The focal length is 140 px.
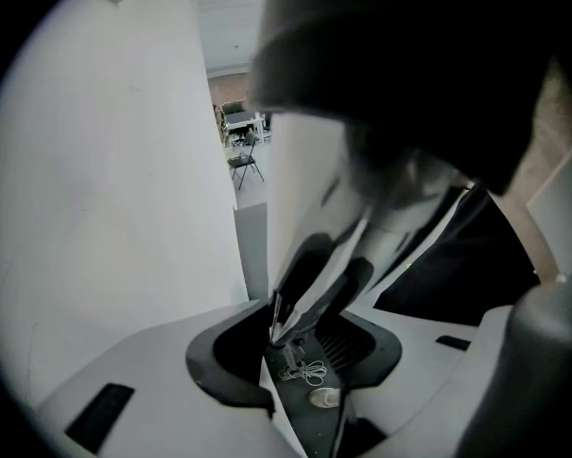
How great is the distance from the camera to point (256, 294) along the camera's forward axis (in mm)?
891

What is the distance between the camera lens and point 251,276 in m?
0.97

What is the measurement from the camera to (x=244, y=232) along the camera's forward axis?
1233 millimetres

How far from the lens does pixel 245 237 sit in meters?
1.19

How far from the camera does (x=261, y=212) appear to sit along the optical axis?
1407 millimetres
